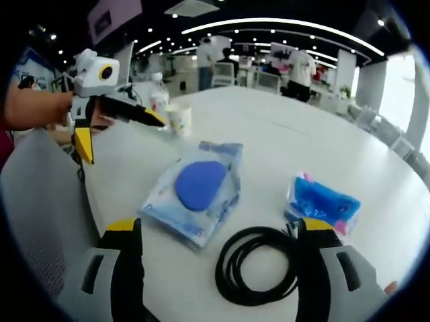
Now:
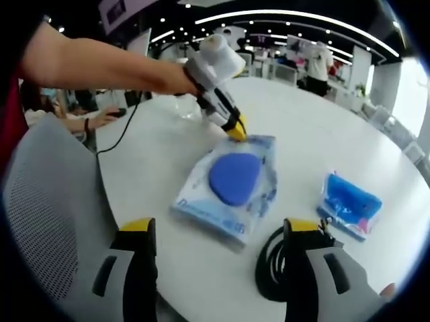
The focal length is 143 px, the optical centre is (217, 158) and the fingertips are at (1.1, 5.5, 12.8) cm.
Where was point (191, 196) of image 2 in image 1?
[156, 201]
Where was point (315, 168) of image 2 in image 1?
[285, 173]
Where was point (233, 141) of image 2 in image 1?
[201, 149]
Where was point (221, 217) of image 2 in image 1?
[181, 221]
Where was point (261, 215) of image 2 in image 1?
[220, 219]
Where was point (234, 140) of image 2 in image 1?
[202, 149]
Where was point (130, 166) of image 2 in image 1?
[108, 175]
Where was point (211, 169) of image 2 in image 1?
[177, 176]
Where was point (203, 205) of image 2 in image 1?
[166, 210]
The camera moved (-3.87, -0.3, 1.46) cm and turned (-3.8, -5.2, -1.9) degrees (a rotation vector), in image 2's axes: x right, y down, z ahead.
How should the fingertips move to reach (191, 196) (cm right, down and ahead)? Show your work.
Same point in image 1: (156, 201)
Lens distortion: too large to triangulate
Depth ≈ 18.8 cm
Right of the camera ≈ -3.6 cm
Down from the camera ≈ 5.2 cm
From the fingertips = (right, down, depth) - fingertips = (-3.6, 5.2, 18.8) - (1.1, 5.5, 12.8) = (-4.7, -0.3, 6.0) cm
Between the fingers? no
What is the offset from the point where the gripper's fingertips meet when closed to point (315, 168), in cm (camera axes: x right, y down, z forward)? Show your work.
Same point in image 1: (285, 173)
Lens distortion: too large to triangulate
Depth ≈ 24.4 cm
Right of the camera ≈ 20.1 cm
Down from the camera ≈ 2.2 cm
From the fingertips = (right, down, depth) - fingertips = (20.1, 2.2, 24.4) - (1.1, 5.5, 12.8) = (19.0, -3.3, 11.6) cm
Between the fingers? no
